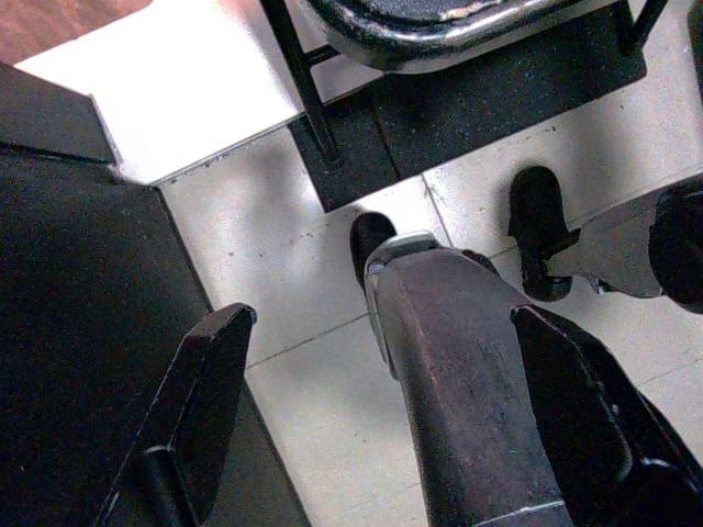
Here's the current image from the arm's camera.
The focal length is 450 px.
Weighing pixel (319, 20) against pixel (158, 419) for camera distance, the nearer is pixel (158, 419).
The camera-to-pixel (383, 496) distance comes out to six hundred seventy millimetres.
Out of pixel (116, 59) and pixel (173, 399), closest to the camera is pixel (173, 399).
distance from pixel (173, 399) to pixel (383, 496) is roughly six hundred eighty-seven millimetres
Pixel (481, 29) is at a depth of one hundred ninety-eight millimetres.
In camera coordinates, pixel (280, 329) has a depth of six hundred thirty-six millimetres.
